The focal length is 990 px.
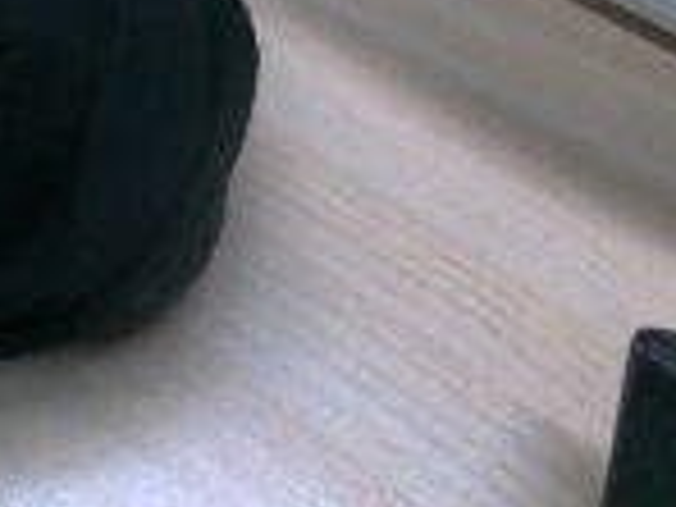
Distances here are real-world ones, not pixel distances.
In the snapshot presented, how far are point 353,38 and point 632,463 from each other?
0.234 feet

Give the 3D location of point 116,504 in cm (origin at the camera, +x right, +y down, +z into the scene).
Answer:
(-2.2, 2.6, 9.8)

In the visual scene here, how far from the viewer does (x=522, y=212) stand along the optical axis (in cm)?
12.7

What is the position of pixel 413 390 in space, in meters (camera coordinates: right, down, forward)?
(0.008, 0.015, 0.111)

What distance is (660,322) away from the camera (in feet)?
0.397

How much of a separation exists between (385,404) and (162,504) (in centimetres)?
2.7

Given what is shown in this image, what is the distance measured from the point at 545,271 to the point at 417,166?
0.020 metres

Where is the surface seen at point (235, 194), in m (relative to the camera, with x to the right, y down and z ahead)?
(-0.013, -0.007, 0.120)

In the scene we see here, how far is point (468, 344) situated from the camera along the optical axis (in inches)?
4.55

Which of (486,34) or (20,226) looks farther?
(486,34)

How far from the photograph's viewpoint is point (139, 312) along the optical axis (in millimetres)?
103

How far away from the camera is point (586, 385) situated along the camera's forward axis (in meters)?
0.115

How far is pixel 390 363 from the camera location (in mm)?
112

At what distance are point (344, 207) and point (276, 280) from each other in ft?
0.044

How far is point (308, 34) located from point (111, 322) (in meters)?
0.055

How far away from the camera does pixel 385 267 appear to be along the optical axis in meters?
0.119

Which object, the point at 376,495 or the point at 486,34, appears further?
the point at 486,34

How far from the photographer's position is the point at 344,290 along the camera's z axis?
11.6cm

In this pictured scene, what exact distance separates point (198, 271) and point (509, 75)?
0.053 meters

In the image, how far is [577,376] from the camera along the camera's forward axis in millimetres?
116
